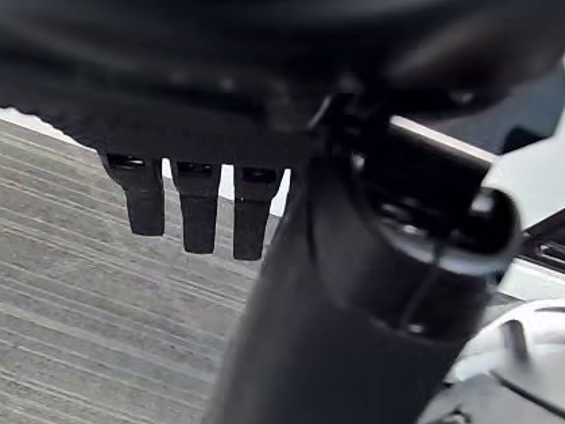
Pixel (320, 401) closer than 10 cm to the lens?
yes
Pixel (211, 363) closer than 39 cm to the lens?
no
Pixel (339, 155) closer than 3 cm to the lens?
no
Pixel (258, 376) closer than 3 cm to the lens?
no
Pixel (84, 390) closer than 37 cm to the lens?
no
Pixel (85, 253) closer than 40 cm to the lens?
no
